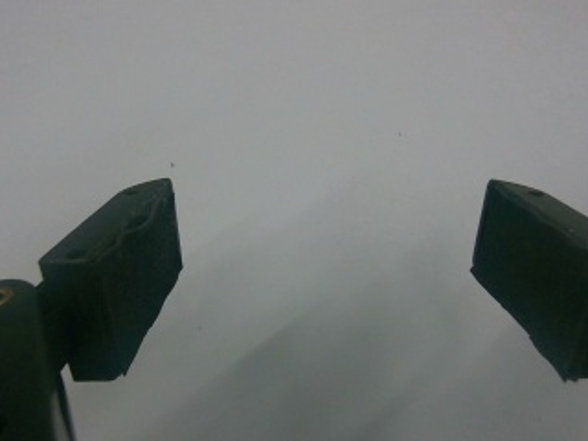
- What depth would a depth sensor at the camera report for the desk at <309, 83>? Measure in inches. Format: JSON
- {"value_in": 8.2}
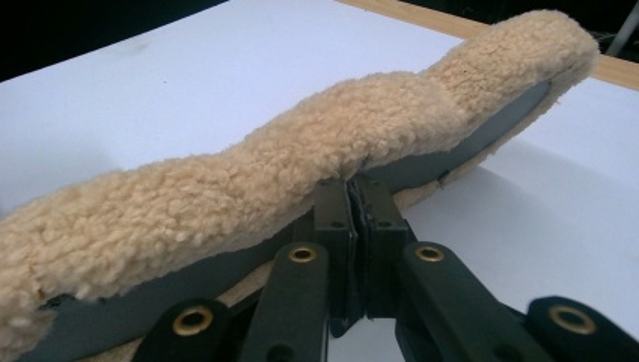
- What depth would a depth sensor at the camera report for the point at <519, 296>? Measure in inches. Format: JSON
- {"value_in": 7.1}
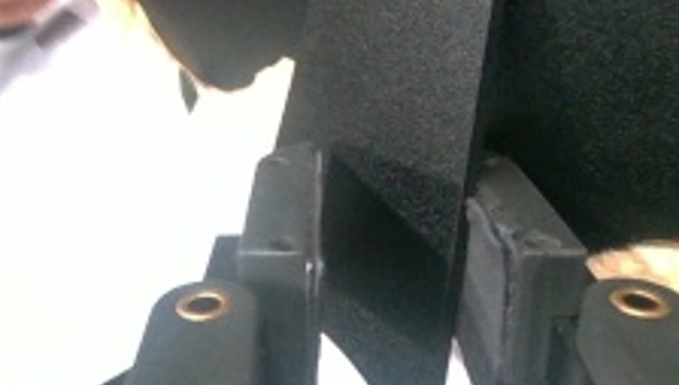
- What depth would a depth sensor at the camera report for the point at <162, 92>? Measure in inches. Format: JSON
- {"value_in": 8.5}
